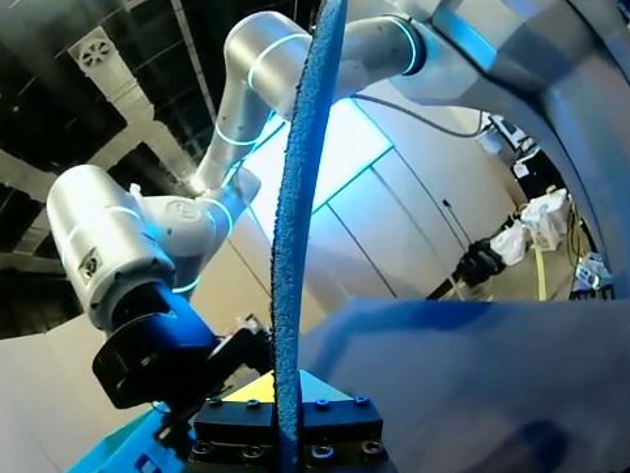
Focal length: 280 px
From the camera's viewpoint, the closer of point column 77, row 391 and point column 184, row 252 is point column 184, row 252.
distance from point column 77, row 391 to point column 263, row 315 is roughly 183 cm
Measured from the camera, point column 374, row 93 is 235 cm away.
Relative to the camera, point column 263, row 315 sits at a depth of 213 cm.
From the viewpoint of this photo, point column 86, row 146 is 277 cm away.
Between point column 184, row 252 and point column 220, row 177, the distance is 34 cm.
